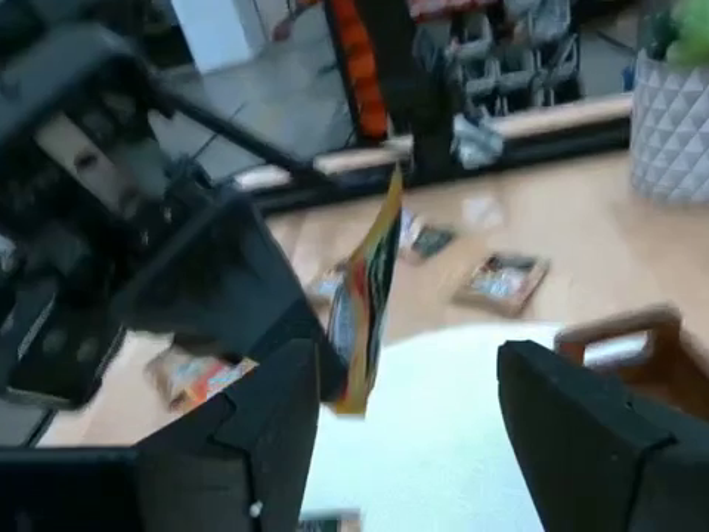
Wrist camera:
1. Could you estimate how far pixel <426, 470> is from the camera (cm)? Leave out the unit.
28.8
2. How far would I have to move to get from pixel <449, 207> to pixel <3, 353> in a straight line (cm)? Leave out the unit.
45.7
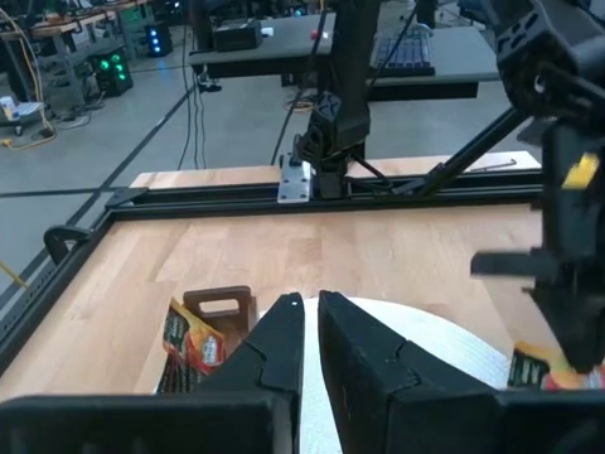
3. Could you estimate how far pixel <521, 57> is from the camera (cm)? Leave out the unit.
33.1
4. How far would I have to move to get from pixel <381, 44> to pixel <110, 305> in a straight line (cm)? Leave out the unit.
99.0
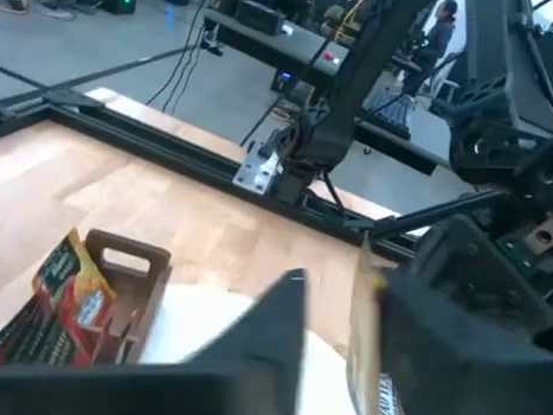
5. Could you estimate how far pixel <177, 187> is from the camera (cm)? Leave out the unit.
54.5
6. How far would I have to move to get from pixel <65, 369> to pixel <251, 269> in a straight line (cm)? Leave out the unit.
42.5
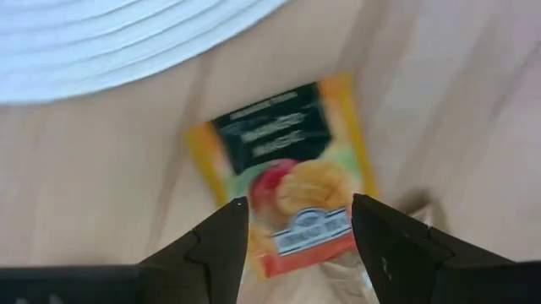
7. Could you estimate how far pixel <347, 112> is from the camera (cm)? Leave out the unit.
10.6
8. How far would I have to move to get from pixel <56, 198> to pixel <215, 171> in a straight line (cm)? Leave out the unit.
6.8
